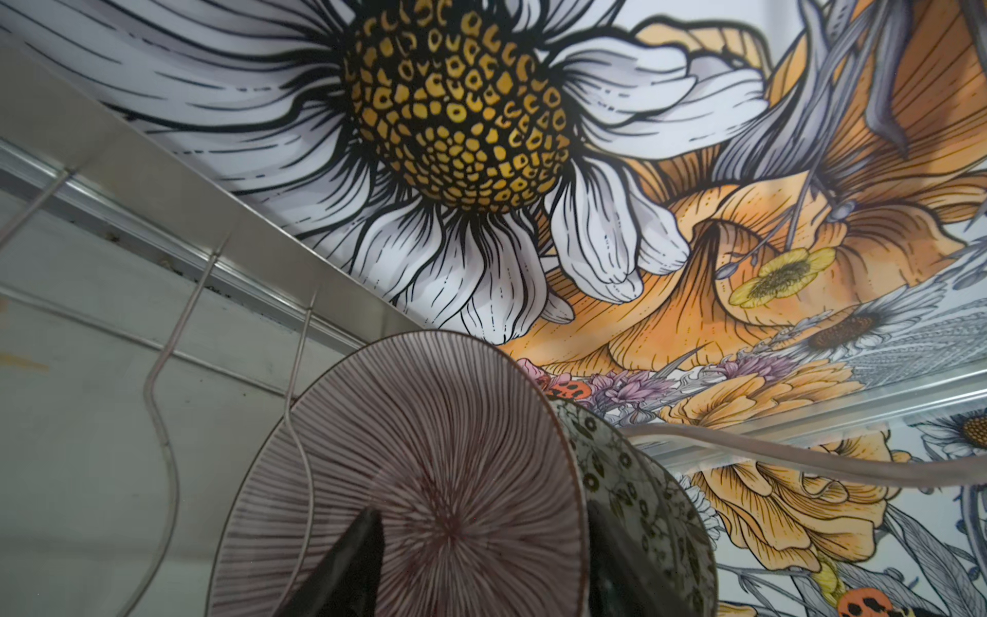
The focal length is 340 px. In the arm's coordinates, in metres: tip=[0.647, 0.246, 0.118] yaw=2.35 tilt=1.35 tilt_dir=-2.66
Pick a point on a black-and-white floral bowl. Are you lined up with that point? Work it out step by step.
Black-and-white floral bowl: at (640, 480)
Going straight down, the gripper lands at: (479, 524)
Gap right in the picture ~ 0.071 m
Gap up in the picture ~ 0.024 m
Picture right, in the arm's axes = (cos(yaw), sin(yaw)) = (cos(2.35), sin(2.35)) = (-0.703, 0.711)
Picture up, in the arm's axes = (-sin(yaw), cos(yaw)) = (-0.711, -0.703)
Move = gap right * picture right + gap up * picture up = 0.071 * (-0.703, 0.711) + 0.024 * (-0.711, -0.703) = (-0.067, 0.034) m
New position = tip + move = (0.647, 0.246) + (-0.067, 0.034) = (0.580, 0.280) m
Length of the move = sqrt((-0.067)**2 + 0.034**2) = 0.075 m
Lined up (within 0.02 m)? 0.075 >= 0.02, so no
